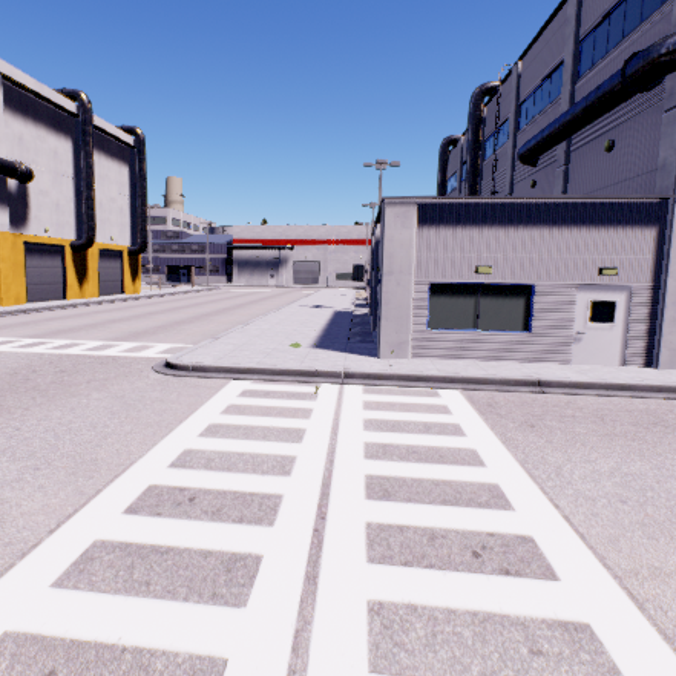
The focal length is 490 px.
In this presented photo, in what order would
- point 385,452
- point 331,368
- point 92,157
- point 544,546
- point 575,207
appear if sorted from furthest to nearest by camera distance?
point 92,157 → point 575,207 → point 331,368 → point 385,452 → point 544,546

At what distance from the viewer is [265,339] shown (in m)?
19.0

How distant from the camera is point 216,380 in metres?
12.9

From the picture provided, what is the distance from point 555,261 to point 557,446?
7.99 metres

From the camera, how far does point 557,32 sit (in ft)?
78.6

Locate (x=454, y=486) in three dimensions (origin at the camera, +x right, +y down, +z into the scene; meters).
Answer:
(1.58, 2.07, 7.08)

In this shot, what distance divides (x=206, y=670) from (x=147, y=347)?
15.8 meters

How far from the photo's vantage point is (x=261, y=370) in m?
13.5

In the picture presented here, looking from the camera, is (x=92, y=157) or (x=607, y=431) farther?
(x=92, y=157)

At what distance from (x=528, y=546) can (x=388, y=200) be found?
11.3m

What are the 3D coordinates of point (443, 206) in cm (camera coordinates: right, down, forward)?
(312, -400, 1512)

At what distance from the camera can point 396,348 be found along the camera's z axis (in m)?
15.5

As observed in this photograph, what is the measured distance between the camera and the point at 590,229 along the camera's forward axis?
1506cm

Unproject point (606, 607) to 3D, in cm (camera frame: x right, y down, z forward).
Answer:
(237, 241, 471)

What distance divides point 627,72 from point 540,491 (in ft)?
46.5

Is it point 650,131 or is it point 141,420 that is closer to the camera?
point 141,420

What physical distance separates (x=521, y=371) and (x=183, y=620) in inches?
474

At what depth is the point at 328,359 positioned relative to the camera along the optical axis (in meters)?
15.1

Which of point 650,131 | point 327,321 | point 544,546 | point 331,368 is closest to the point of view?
point 544,546

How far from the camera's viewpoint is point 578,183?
838 inches

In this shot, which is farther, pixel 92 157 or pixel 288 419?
pixel 92 157

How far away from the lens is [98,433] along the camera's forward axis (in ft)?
27.8

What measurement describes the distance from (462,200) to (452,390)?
5955 mm
